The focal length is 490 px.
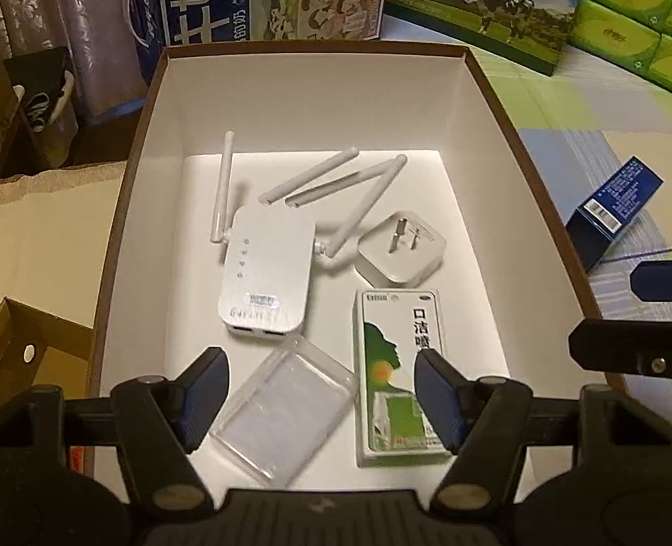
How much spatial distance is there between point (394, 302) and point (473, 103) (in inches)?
6.71

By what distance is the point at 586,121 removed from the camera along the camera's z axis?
0.507 meters

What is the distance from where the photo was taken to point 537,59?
54.3 cm

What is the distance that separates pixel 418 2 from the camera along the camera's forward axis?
565 mm

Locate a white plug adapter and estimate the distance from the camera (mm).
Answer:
(400, 252), 349 mm

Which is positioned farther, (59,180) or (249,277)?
(59,180)

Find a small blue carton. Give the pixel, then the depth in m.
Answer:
[616,210], 0.343 m

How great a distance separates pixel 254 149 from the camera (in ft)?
1.398

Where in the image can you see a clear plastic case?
[279,415]

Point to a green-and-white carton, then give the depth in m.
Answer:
(397, 373), 0.293 m

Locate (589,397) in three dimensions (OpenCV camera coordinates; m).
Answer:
(0.052, 0.026, 0.088)

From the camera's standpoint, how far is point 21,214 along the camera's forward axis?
711 millimetres

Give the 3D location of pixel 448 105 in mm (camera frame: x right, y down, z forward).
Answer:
(100, -146, 404)

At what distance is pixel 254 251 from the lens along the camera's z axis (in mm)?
319

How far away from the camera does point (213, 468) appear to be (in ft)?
0.922

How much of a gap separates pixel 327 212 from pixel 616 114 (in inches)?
16.22

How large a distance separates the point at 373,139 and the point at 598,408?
1.245ft

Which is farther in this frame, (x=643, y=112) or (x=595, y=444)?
(x=643, y=112)

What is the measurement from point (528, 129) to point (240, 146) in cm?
30.6

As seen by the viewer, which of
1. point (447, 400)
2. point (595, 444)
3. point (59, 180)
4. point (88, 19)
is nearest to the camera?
point (595, 444)

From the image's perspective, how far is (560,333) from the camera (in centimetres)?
25.9
